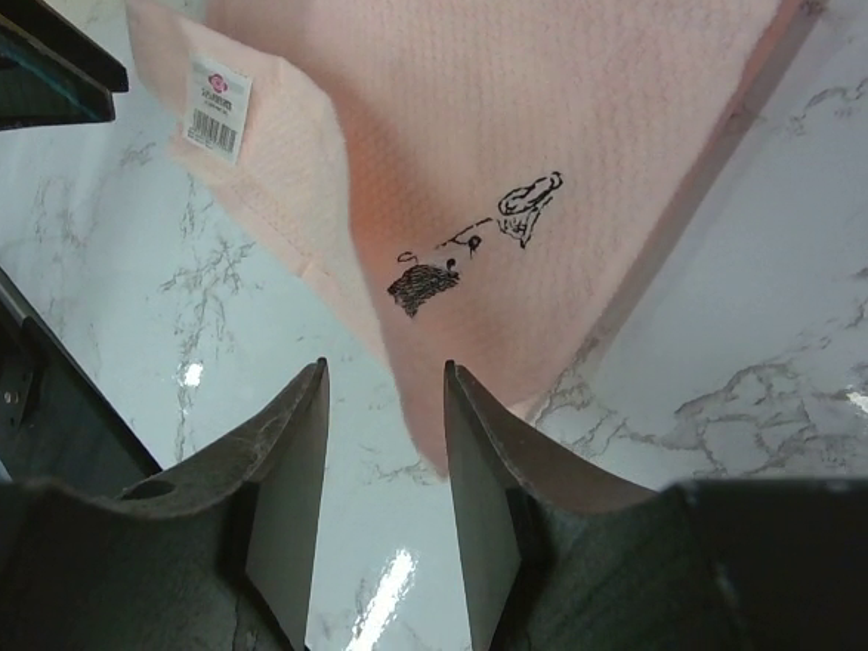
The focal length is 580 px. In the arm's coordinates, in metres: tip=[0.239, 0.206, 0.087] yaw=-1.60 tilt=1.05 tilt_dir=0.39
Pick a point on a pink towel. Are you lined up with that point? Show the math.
Pink towel: pixel (481, 117)
Spot straight below the gripper: (502, 362)
Error right in the picture ≈ -0.007 m
Error up in the picture ≈ 0.091 m
Picture right, in the arm's axes = (cos(yaw), sin(yaw)) = (cos(-1.60), sin(-1.60)) = (-0.029, -1.000)
Picture up, in the arm's axes = (-sin(yaw), cos(yaw)) = (1.000, -0.029)
Move = error right × picture right + error up × picture up = -0.007 × (-0.029, -1.000) + 0.091 × (1.000, -0.029) = (0.091, 0.004) m
New position = tip + move = (0.239, 0.206) + (0.091, 0.004) = (0.330, 0.210) m
Length of the move = √(0.091² + 0.004²) = 0.091 m
Lined up (within 0.02 m)? 0.091 ≥ 0.02, so no
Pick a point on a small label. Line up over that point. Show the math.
Small label: pixel (219, 92)
Spot straight below the gripper: (502, 362)
Error right in the picture ≈ -0.128 m
Error up in the picture ≈ 0.121 m
Picture right, in the arm's axes = (cos(yaw), sin(yaw)) = (cos(-1.60), sin(-1.60)) = (-0.029, -1.000)
Picture up, in the arm's axes = (-sin(yaw), cos(yaw)) = (1.000, -0.029)
Move = error right × picture right + error up × picture up = -0.128 × (-0.029, -1.000) + 0.121 × (1.000, -0.029) = (0.125, 0.124) m
New position = tip + move = (0.239, 0.206) + (0.125, 0.124) = (0.364, 0.330) m
Length of the move = √(0.125² + 0.124²) = 0.176 m
Lined up already (within 0.02 m)? 0.176 ≥ 0.02, so no
